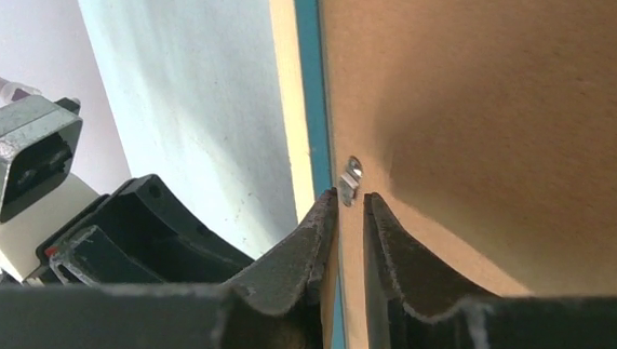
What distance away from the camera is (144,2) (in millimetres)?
323

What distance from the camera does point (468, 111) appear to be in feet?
0.372

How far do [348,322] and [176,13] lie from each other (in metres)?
0.199

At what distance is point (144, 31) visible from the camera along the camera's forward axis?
0.351m

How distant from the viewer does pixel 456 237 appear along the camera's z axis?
0.448ft

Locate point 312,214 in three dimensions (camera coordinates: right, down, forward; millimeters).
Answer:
(1, 10, 120)

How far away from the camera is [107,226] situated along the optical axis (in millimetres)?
234

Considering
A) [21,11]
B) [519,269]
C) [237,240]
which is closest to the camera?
[519,269]

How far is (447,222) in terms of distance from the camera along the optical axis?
0.449 ft

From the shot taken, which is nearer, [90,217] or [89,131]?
[90,217]

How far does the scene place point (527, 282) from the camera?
0.390 ft

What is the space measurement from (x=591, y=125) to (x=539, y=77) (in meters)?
0.014

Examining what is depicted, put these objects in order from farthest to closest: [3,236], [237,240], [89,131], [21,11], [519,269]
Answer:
[89,131], [21,11], [237,240], [3,236], [519,269]

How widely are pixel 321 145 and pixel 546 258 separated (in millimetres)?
88

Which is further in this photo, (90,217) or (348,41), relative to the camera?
(90,217)

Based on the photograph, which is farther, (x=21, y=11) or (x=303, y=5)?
(x=21, y=11)

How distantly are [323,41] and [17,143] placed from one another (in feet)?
0.417

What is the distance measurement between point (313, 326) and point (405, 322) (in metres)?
0.028

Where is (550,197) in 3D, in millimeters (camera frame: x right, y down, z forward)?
(56, 5, 103)

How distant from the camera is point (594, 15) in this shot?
0.079 m

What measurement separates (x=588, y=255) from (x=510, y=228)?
0.067 feet

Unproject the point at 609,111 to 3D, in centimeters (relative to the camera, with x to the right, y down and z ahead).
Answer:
(5.8, -1.2, 8.4)

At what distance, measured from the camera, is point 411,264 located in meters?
0.086
